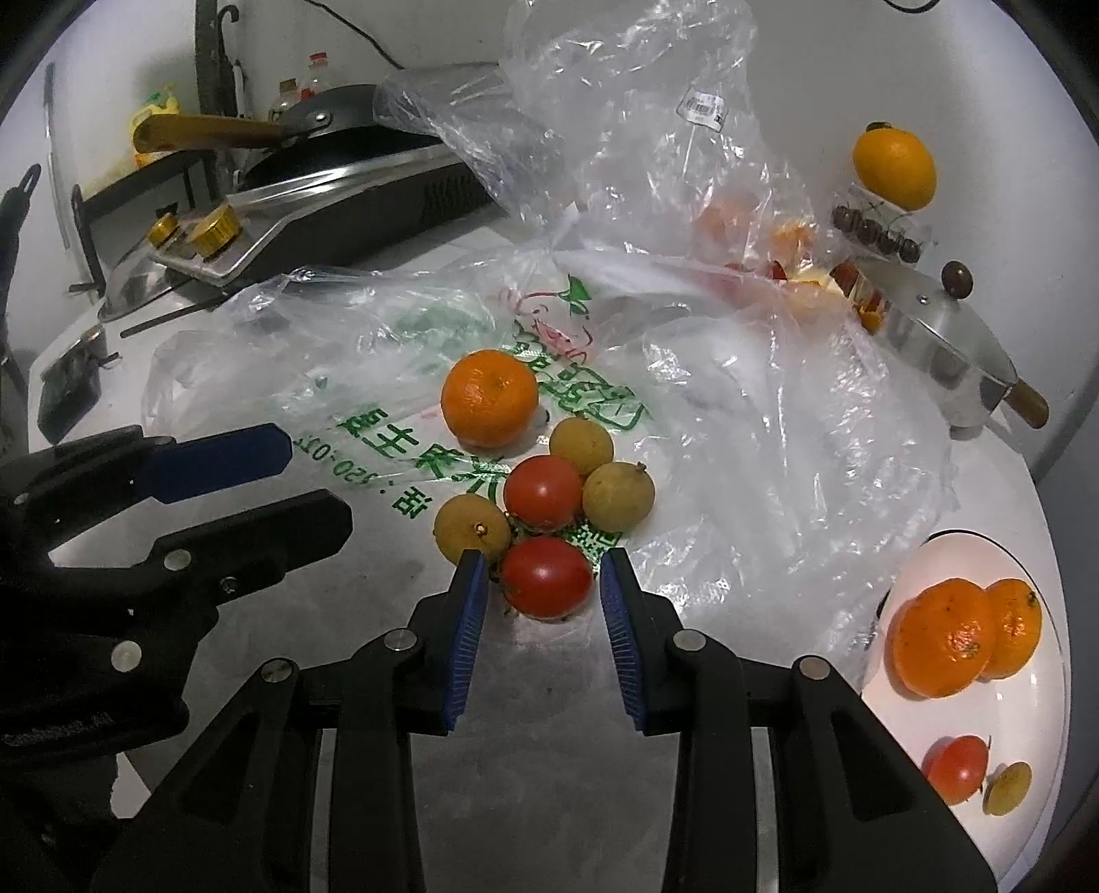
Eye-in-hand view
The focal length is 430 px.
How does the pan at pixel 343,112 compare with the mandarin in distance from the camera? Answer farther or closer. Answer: farther
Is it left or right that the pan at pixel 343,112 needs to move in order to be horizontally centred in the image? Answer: right
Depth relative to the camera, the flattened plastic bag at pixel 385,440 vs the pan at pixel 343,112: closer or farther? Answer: closer
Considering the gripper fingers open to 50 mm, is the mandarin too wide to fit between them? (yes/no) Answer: No.
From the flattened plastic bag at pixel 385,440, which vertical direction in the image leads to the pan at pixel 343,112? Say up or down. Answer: up
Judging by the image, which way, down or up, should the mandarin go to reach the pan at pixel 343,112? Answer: up
